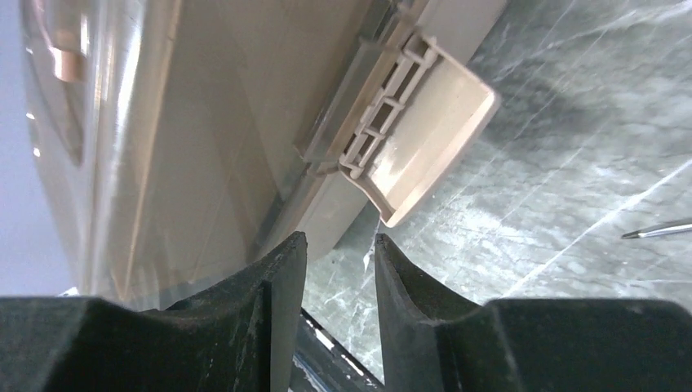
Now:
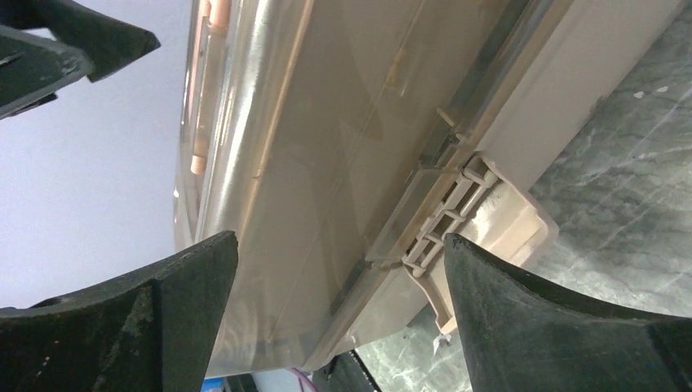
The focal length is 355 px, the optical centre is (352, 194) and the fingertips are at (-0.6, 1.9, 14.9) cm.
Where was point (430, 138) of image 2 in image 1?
[368, 12]
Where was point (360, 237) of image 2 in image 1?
[289, 148]
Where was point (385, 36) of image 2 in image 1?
out of view
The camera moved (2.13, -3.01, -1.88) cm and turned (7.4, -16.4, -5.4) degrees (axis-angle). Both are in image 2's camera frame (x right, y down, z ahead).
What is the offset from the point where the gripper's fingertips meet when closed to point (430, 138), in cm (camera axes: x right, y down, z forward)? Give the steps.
Same point in image 1: (368, 12)
Lens distortion: small
With the camera's turn undone = (368, 12) rotated by (-7.4, 16.4, 5.4) degrees = (486, 65)
Parallax in y = 65 - 138 = -73 px
Pixels from centre = 65 - 194 = -129 px
Depth = (focal length · move down - pixels from centre · move ahead) / parallax = (355 · (-3.01) - (-129) · (-1.88)) / (-73) = (-1068.55 - 242.52) / (-73) = -1311.07 / (-73) = 18.0 cm
Right of the camera = (x - centre x) · depth / focal length = (430 - 352) · 18.0 / 355 = 4.0 cm
Down from the camera = (y - centre y) · depth / focal length = (138 - 194) · 18.0 / 355 = -2.8 cm
Offset = (right, down, depth) - fingertips = (4.0, -2.8, 18.0) - (-0.6, 1.9, 14.9) = (4.6, -4.7, 3.1) cm
Between the fingers? no
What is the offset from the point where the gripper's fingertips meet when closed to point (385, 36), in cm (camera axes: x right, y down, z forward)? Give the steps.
Same point in image 1: out of view, so can't triangulate
Depth ≈ 14.1 cm
Right of the camera = (x - centre x) · depth / focal length = (385 - 352) · 14.1 / 355 = 1.3 cm
Down from the camera = (y - centre y) · depth / focal length = (36 - 194) · 14.1 / 355 = -6.3 cm
Offset = (right, down, depth) - fingertips = (1.3, -6.3, 14.1) - (-0.6, 1.9, 14.9) = (1.9, -8.2, -0.8) cm
Between the fingers? no
